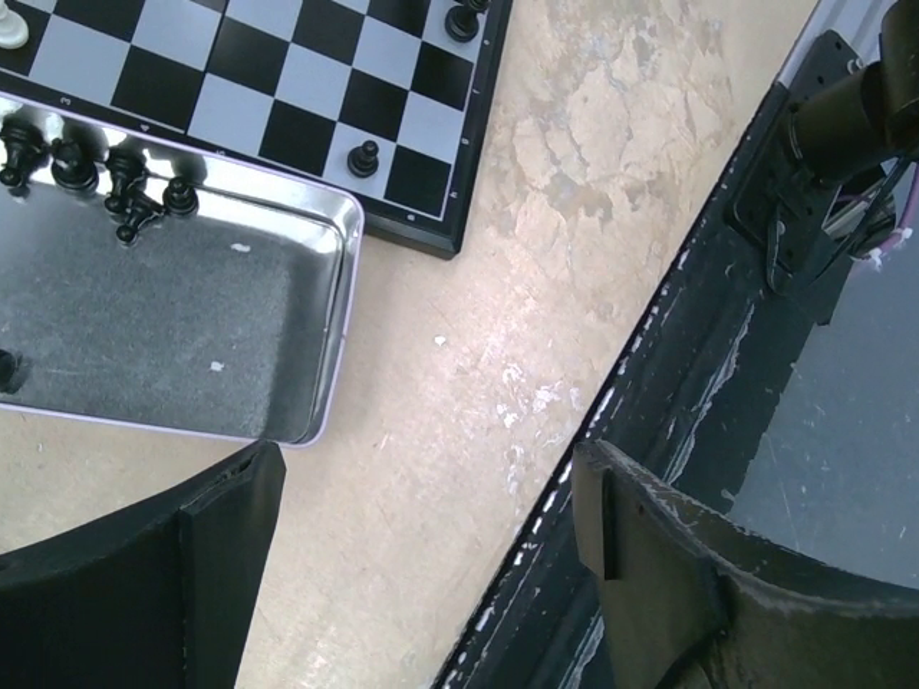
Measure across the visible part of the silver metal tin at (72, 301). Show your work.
True size ≈ 12.2 cm
Edges: (47, 412), (113, 128)
Size in pixels = √((113 - 47)² + (412 - 128)²) = 292 px
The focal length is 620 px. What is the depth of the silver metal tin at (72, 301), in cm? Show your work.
Distance = focal length × true size / size in pixels = 620 × 12.2 / 292 = 25.9 cm
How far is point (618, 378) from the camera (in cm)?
37.1
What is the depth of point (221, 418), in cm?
28.5
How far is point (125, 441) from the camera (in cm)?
27.2
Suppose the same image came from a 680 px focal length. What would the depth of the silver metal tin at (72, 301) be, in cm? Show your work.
Distance = focal length × true size / size in pixels = 680 × 12.2 / 292 = 28.4 cm
